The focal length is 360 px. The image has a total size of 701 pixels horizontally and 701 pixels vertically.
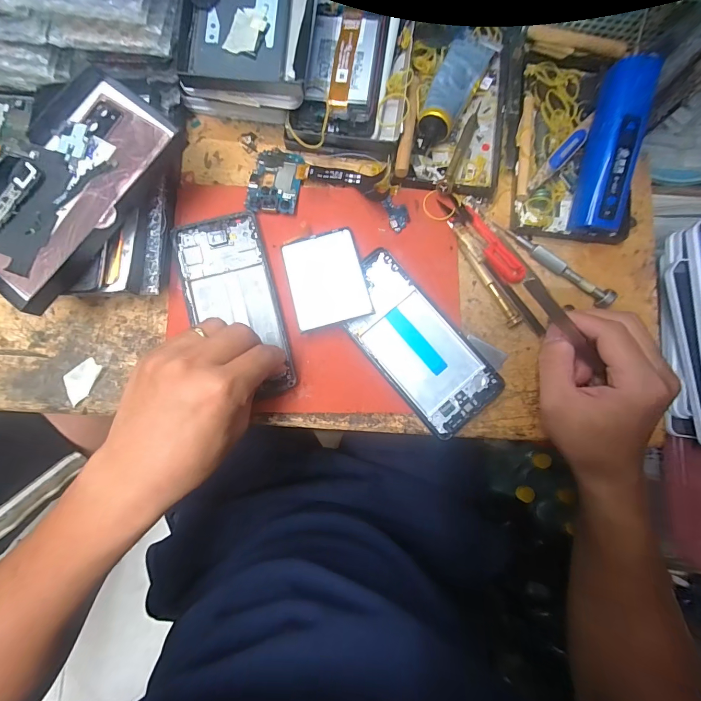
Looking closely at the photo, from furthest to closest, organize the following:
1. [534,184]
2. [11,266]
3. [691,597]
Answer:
[691,597]
[534,184]
[11,266]

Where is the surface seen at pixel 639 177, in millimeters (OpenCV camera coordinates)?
(271, -163, 337)

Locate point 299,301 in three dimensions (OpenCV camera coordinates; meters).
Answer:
(-0.043, -0.041, 0.302)

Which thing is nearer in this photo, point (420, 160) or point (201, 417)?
point (201, 417)

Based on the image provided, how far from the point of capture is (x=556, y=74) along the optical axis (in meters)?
0.337

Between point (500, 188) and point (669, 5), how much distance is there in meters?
0.198

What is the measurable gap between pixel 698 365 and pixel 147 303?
480 mm

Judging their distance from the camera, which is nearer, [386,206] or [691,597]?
[386,206]

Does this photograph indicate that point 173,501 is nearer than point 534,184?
Yes

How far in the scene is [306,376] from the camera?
1.004ft

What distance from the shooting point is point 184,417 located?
215mm

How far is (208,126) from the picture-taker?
0.335 meters

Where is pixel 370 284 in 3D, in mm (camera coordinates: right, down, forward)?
(18, -57, 314)

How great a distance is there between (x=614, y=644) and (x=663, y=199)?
498 millimetres

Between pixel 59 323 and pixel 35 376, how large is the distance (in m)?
0.048

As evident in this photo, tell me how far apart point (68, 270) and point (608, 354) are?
39.0 cm

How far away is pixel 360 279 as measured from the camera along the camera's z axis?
0.304 m

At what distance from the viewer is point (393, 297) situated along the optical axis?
0.313 meters

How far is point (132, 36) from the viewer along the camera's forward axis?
26.4 cm

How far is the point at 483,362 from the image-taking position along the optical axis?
30.6 centimetres

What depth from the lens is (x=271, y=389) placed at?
0.988ft

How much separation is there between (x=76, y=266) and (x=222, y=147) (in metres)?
0.167

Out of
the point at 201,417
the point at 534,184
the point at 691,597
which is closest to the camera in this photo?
the point at 201,417
